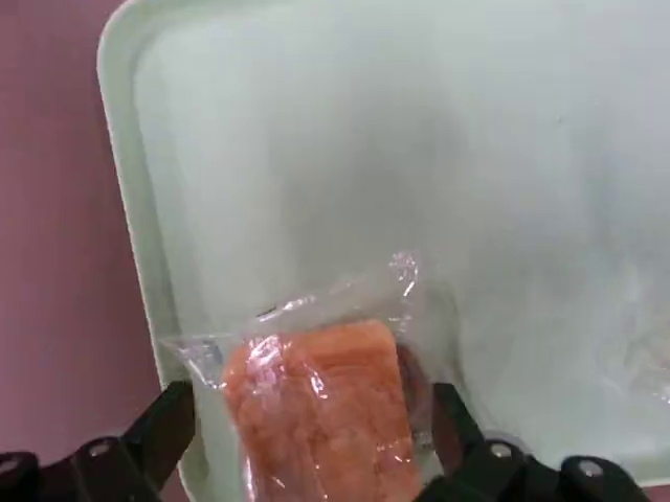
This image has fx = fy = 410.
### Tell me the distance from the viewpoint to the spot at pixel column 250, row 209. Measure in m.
0.198 m

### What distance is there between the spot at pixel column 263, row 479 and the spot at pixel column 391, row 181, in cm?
13.9 cm

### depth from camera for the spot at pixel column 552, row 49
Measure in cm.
18.3 cm

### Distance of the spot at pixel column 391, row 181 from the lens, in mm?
191 mm

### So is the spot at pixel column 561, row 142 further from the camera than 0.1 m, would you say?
yes

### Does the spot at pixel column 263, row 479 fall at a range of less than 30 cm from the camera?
yes

